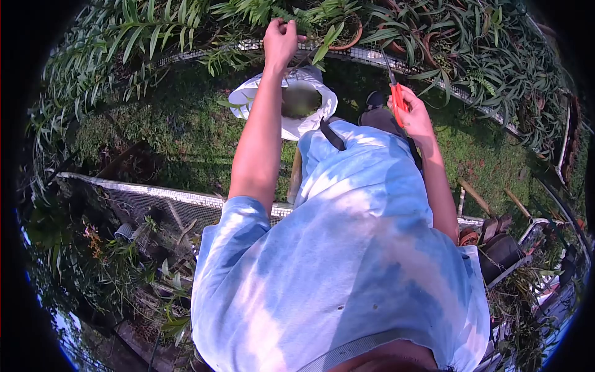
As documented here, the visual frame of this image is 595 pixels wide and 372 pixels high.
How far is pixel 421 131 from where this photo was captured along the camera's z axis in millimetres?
339

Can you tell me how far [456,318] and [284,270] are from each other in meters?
0.217

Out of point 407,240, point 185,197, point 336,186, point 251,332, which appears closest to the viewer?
point 251,332

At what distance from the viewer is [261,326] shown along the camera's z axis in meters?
0.150

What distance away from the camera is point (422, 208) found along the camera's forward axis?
0.290 meters

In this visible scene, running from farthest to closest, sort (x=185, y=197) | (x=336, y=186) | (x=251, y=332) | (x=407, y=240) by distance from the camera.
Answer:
(x=185, y=197), (x=336, y=186), (x=407, y=240), (x=251, y=332)

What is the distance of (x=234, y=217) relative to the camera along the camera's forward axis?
0.855 ft

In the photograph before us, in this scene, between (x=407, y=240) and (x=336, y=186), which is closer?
(x=407, y=240)

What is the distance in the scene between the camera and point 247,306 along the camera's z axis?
166 millimetres

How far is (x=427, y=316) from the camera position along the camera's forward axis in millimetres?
131

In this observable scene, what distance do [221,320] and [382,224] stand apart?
22.0cm

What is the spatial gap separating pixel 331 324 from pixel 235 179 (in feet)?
0.896

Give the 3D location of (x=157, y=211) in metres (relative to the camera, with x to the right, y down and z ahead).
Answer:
(-0.803, 0.112, 0.772)

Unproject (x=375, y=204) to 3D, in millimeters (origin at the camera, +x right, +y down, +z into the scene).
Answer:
(97, 20, 268)

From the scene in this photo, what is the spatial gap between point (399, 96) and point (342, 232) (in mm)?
339

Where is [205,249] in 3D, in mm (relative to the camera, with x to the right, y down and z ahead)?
(-166, 94, 264)

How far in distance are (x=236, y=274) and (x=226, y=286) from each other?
0.019 meters

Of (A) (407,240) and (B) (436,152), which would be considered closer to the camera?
(A) (407,240)

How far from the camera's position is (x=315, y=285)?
0.169 metres

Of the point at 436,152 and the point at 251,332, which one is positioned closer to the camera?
the point at 251,332

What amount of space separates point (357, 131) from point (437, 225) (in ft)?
0.972

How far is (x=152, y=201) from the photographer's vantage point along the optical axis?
75.8cm

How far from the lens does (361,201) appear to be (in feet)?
0.896
